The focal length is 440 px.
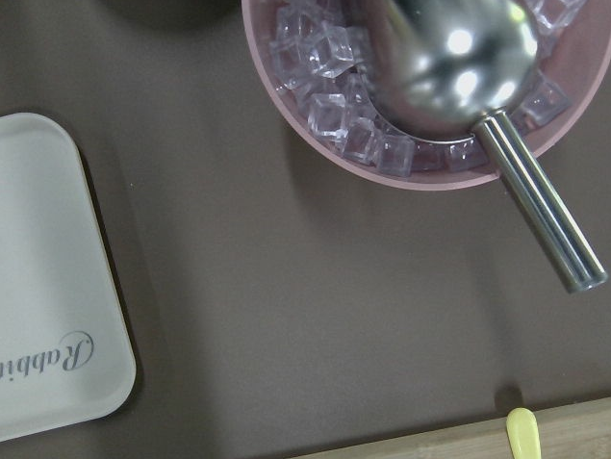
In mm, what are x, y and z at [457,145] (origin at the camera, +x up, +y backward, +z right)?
(48, -252, 86)

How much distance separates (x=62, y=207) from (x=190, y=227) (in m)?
0.092

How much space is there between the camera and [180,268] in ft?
1.068

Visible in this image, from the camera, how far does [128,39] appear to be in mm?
313

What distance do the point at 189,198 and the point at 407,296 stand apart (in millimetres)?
176

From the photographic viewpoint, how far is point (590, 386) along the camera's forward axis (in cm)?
33.9

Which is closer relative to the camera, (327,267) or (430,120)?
(430,120)

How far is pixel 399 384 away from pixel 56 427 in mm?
258

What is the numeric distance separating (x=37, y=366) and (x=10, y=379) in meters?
0.023

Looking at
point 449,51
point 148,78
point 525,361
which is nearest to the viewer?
point 449,51

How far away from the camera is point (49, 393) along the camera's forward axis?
329 mm

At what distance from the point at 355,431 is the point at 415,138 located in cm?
22.3

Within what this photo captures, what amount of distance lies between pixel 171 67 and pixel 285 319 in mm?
199

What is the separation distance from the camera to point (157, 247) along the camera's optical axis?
12.76 inches

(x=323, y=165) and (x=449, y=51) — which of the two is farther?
(x=323, y=165)

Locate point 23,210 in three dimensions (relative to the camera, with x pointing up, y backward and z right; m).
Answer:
(0.014, -0.319, -0.202)

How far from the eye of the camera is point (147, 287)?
32.6 cm

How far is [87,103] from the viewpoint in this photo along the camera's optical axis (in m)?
0.316

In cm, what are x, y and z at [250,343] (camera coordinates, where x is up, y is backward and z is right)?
(-8.4, -33.0, -4.1)

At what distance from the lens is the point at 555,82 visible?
247mm

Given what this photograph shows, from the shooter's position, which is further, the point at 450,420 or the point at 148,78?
the point at 450,420

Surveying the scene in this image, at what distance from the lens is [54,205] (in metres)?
0.319

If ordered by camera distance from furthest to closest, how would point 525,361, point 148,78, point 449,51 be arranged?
point 525,361, point 148,78, point 449,51
